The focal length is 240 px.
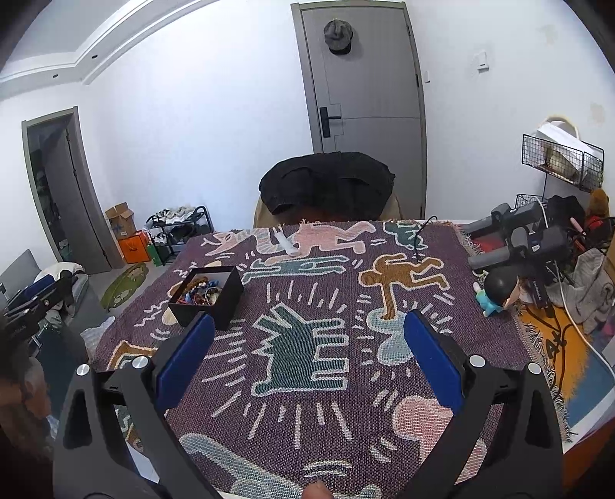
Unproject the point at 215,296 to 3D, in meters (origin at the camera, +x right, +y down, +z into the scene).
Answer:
(-0.180, 0.098, 0.426)

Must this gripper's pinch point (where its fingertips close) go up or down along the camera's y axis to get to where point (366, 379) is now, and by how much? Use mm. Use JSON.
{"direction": "down", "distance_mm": 138}

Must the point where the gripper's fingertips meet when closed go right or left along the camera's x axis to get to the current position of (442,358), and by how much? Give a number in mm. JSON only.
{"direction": "right", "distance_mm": 50}

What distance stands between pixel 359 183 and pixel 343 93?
1140mm

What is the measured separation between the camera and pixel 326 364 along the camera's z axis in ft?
0.976

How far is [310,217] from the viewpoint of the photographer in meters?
0.823

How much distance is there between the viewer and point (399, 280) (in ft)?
1.413

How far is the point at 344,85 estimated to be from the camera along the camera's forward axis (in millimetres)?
1427

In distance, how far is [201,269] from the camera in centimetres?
45.8

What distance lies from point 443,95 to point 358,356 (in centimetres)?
156.0

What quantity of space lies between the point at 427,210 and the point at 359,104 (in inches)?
39.89

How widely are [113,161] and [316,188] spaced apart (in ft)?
8.147

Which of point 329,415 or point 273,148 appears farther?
point 273,148

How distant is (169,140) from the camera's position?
5.592 feet

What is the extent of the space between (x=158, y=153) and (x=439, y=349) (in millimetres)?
2401

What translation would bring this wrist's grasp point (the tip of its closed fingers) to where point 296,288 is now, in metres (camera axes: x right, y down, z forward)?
(-0.024, 0.047, 0.324)

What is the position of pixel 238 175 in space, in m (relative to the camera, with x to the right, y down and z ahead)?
(-0.580, -0.591, 1.857)

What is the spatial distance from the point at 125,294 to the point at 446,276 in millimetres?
2482

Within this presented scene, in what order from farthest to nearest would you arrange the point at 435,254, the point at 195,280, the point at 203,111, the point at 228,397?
the point at 203,111 → the point at 435,254 → the point at 195,280 → the point at 228,397

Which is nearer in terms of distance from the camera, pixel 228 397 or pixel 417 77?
pixel 228 397

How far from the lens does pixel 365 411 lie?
22.6 centimetres

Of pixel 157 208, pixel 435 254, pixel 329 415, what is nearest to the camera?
pixel 329 415

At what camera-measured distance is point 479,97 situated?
2.393ft

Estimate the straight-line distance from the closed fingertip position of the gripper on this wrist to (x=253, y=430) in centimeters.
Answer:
21.9

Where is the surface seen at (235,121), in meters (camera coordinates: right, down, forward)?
(-0.570, -0.984, 1.622)

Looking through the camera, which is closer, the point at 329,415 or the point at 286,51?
the point at 329,415

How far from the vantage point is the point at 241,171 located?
6.032ft
